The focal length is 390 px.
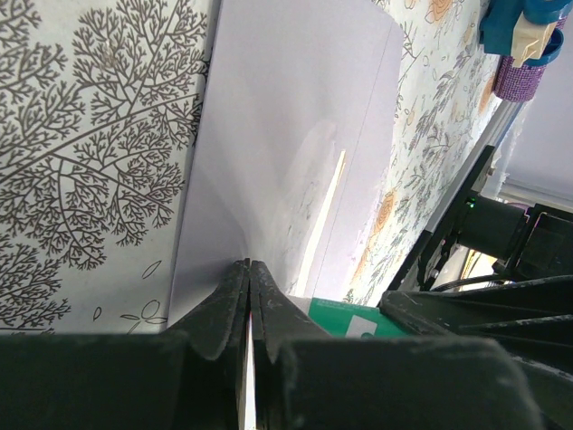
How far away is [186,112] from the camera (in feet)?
0.341

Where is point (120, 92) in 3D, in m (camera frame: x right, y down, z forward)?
(-0.038, -0.028, 0.087)

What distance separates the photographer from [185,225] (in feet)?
0.391

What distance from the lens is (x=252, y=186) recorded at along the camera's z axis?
140 millimetres

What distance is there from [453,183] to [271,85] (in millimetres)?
368

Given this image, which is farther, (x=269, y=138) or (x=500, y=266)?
(x=500, y=266)

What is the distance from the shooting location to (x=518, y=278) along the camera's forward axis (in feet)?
1.386

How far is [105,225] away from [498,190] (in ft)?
2.603

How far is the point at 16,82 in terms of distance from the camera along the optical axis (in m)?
0.069

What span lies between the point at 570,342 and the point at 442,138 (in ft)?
0.719

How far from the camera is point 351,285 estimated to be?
275 mm

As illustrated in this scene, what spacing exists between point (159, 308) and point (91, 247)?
3.7 cm

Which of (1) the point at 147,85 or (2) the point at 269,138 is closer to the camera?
(1) the point at 147,85

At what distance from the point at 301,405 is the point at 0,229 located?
0.076 metres

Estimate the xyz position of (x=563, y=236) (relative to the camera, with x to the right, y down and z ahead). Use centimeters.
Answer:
(26.9, 2.1, 39.9)

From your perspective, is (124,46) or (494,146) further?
(494,146)

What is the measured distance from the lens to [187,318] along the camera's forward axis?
0.088 m

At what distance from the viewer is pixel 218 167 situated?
0.401 ft

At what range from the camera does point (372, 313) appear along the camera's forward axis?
170 millimetres

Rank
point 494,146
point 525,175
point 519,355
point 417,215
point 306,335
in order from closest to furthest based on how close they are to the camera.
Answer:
1. point 306,335
2. point 519,355
3. point 417,215
4. point 494,146
5. point 525,175

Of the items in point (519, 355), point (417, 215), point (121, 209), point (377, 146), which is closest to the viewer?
point (121, 209)

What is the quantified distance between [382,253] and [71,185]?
0.260 meters

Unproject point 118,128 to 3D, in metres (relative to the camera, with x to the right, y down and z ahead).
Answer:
(-0.040, -0.021, 0.089)
